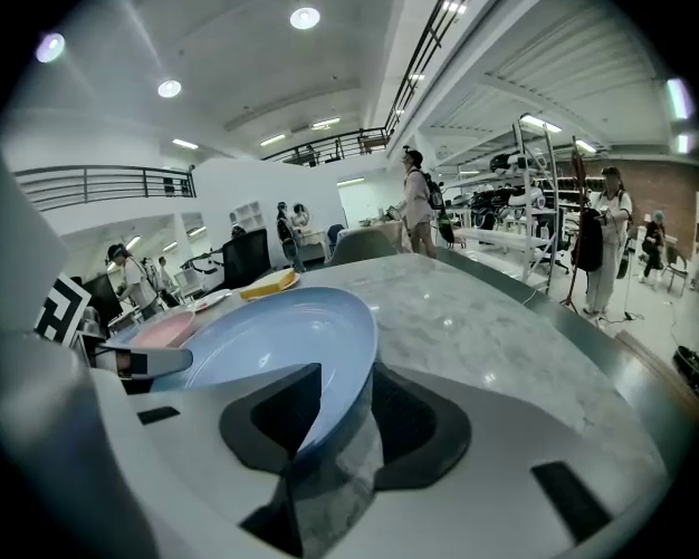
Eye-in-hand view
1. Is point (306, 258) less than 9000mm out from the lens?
Yes.
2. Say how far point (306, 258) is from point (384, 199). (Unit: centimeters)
391.7
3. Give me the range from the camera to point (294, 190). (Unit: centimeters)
361.7
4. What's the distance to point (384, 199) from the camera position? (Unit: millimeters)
5874
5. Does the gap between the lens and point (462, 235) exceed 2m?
Yes.
